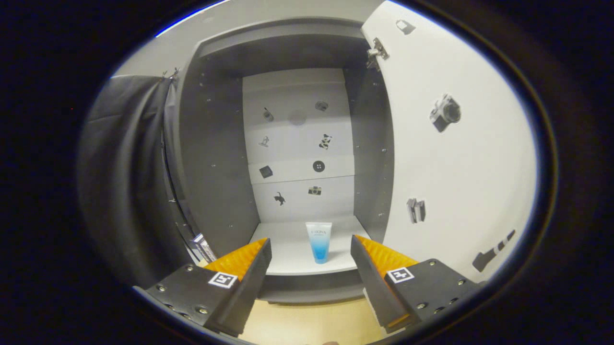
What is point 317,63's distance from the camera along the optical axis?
376mm

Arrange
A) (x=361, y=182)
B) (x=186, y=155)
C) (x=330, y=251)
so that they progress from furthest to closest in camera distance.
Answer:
(x=361, y=182) > (x=330, y=251) > (x=186, y=155)

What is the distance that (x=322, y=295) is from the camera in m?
0.35

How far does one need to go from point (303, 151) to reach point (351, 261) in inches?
15.38

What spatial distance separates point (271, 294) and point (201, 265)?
1.734 ft

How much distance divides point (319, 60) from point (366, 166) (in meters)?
0.41

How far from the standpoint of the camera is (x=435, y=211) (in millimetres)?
131

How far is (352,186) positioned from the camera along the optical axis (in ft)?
1.74

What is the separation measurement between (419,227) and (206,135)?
40.8cm

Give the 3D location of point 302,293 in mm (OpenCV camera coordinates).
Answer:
(-24, 412, 361)

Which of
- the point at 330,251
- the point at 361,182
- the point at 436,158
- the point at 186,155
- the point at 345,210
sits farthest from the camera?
the point at 345,210

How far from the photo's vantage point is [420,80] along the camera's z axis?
0.11 metres

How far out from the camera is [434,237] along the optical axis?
0.412ft

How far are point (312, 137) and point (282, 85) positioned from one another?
244 millimetres

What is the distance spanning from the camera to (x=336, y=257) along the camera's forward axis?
0.33m

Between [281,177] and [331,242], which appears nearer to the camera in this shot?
[331,242]

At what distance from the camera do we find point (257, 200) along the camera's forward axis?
0.52 metres

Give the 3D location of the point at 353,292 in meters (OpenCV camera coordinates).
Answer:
(0.130, 0.399, 0.344)

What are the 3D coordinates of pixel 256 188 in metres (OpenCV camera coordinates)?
(-0.184, 0.037, 0.511)

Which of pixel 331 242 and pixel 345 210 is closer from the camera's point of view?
pixel 331 242

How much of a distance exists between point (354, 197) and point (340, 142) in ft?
0.73

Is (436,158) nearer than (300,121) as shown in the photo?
Yes

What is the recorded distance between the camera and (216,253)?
235 mm
